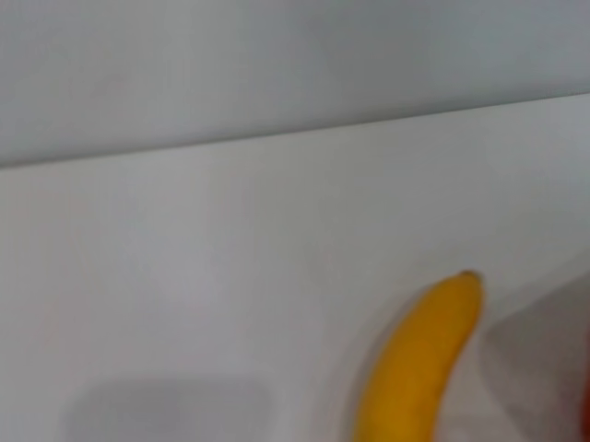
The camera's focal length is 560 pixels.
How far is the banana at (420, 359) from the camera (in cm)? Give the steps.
Physical size ~ 3.9 cm
Edges: (385, 345), (451, 371)
Size in pixels = sqrt((451 - 385)**2 + (371 - 345)**2) = 71 px
Depth = focal length * physical size / size in pixels = 560 * 3.9 / 71 = 30.8 cm
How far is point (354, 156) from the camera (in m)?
0.464
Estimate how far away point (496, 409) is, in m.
0.339
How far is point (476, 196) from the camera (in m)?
0.445
